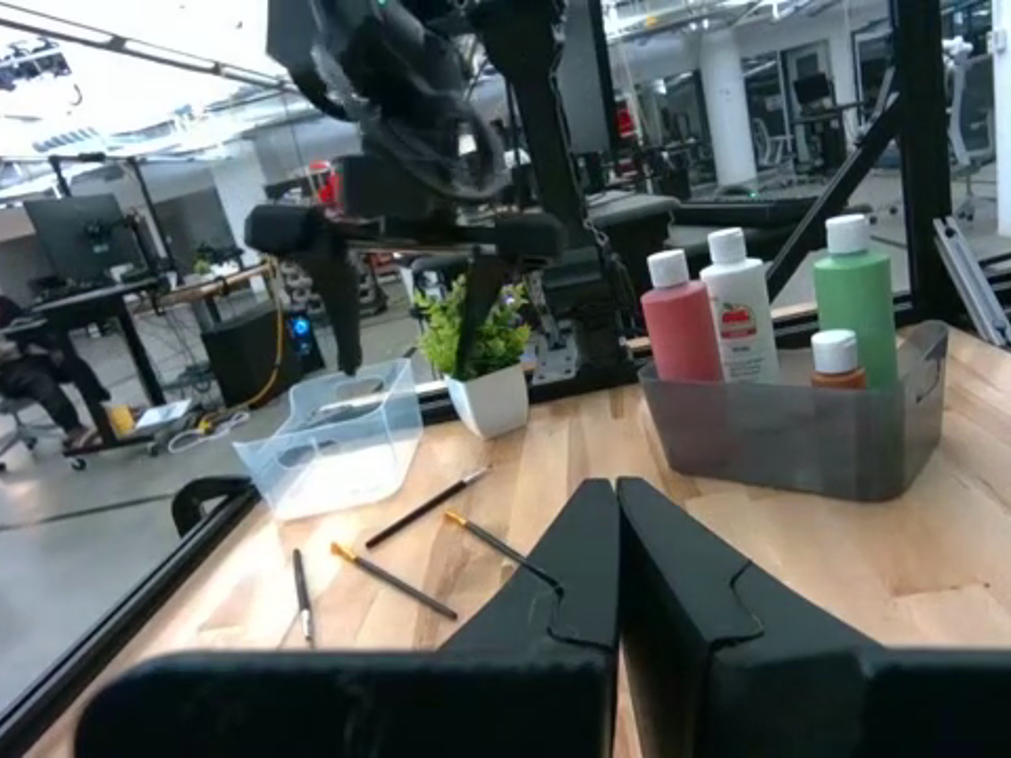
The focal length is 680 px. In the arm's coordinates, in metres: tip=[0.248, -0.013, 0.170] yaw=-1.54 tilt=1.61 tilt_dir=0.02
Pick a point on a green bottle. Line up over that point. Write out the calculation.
Green bottle: at (851, 274)
Where the gripper would land: below the picture
Offset right in the picture: about 0.182 m
Offset up in the picture: about 0.363 m
Picture right, in the arm's axes = (cos(yaw), sin(yaw)) = (cos(-1.54), sin(-1.54)) = (0.031, -1.000)
Picture up, in the arm's axes = (-sin(yaw), cos(yaw)) = (1.000, 0.031)
Move = offset right * picture right + offset up * picture up = 0.182 * (0.031, -1.000) + 0.363 * (1.000, 0.031) = (0.369, -0.171) m
New position = tip + move = (0.248, -0.013) + (0.369, -0.171) = (0.617, -0.184) m
Distance to move = sqrt(0.369^2 + (-0.171)^2) = 0.407 m
Lined up before moving (within 0.02 m)? 0.407 >= 0.02, so no
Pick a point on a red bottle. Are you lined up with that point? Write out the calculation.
Red bottle: at (679, 316)
Where the gripper would land: below the picture
Offset right in the picture: about 0.068 m
Offset up in the picture: about 0.396 m
Picture right, in the arm's axes = (cos(yaw), sin(yaw)) = (cos(-1.54), sin(-1.54)) = (0.031, -1.000)
Picture up, in the arm's axes = (-sin(yaw), cos(yaw)) = (1.000, 0.031)
Move = offset right * picture right + offset up * picture up = 0.068 * (0.031, -1.000) + 0.396 * (1.000, 0.031) = (0.398, -0.056) m
New position = tip + move = (0.248, -0.013) + (0.398, -0.056) = (0.646, -0.069) m
Distance to move = sqrt(0.398^2 + (-0.056)^2) = 0.402 m
Lined up (within 0.02 m)? 0.402 >= 0.02, so no
